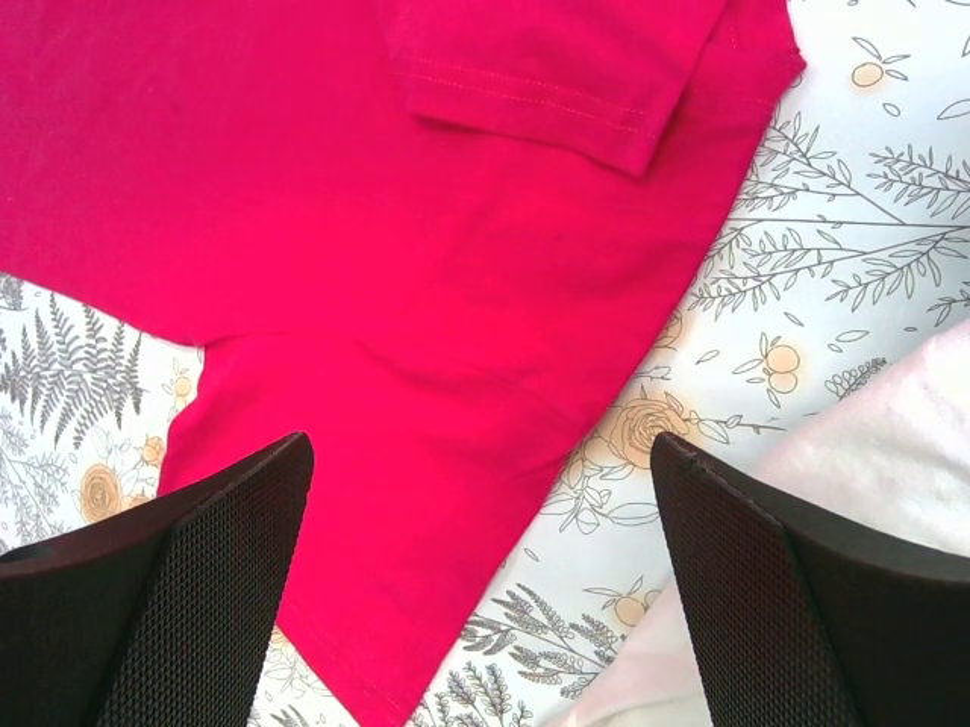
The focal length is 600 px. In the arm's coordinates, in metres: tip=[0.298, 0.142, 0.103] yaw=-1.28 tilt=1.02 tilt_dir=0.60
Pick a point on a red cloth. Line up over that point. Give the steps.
Red cloth: at (426, 220)
Where the gripper would land: (581, 435)
Gap right in the image ≈ -0.067 m
Gap up in the image ≈ 0.092 m
Image right, in the arm's axes = (cos(yaw), sin(yaw)) = (cos(-1.28), sin(-1.28)) = (0.287, -0.958)
Image up, in the arm's axes = (-sin(yaw), cos(yaw)) = (0.958, 0.287)
Move = gap right × image right + gap up × image up = -0.067 × (0.287, -0.958) + 0.092 × (0.958, 0.287) = (0.069, 0.091) m
New position = tip + move = (0.298, 0.142) + (0.069, 0.091) = (0.367, 0.233) m
Distance to move = √(0.069² + 0.091²) = 0.114 m
Lined up before the move (within 0.02 m)? 0.114 ≥ 0.02, so no
